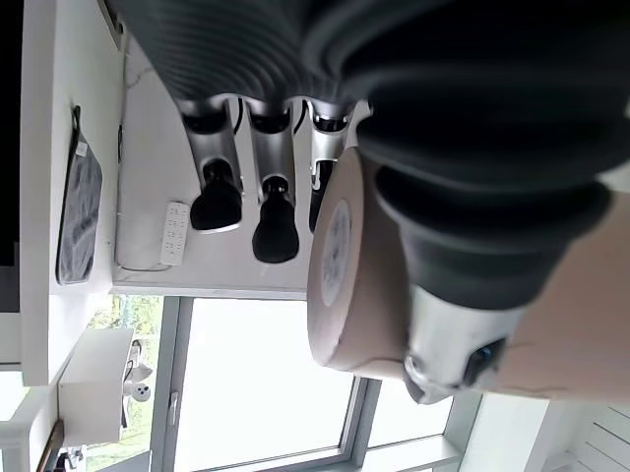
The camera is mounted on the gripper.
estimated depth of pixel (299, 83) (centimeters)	8
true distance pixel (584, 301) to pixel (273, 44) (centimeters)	12
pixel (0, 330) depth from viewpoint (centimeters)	51
